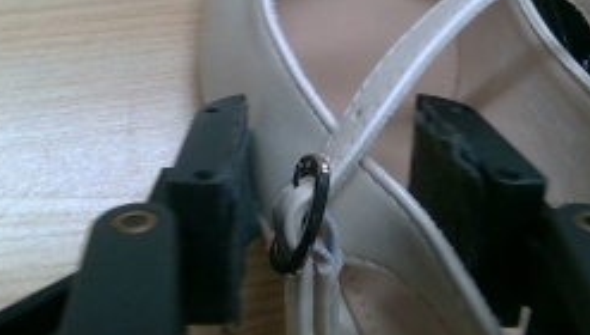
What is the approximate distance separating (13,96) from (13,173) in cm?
1.9

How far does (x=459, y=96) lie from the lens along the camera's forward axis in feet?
0.48

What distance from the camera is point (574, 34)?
168 mm

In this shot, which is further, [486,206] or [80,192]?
[80,192]

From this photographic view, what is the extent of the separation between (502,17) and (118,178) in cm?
9.9

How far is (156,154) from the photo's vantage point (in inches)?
5.19

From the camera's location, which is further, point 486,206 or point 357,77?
point 357,77

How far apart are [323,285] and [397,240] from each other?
0.55 inches

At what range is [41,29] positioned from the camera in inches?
5.10

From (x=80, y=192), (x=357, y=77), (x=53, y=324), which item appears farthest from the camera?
(x=357, y=77)

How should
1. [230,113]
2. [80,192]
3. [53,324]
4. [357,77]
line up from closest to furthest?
[53,324]
[230,113]
[80,192]
[357,77]

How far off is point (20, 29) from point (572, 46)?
0.539 ft

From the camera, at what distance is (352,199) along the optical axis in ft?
0.28

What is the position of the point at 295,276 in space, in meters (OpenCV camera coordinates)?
(0.000, 0.017, 0.085)

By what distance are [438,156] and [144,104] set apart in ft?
0.26

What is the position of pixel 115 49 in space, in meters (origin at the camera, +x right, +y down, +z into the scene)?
(-0.048, -0.031, 0.134)

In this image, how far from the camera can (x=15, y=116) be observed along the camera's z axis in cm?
12.4

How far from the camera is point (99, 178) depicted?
127 mm

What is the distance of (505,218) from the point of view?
0.08 meters

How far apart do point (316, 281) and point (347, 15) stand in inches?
3.85

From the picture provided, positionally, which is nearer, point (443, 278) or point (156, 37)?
point (443, 278)

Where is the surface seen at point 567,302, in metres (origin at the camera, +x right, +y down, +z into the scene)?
(0.035, 0.017, 0.068)

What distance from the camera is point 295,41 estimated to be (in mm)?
150
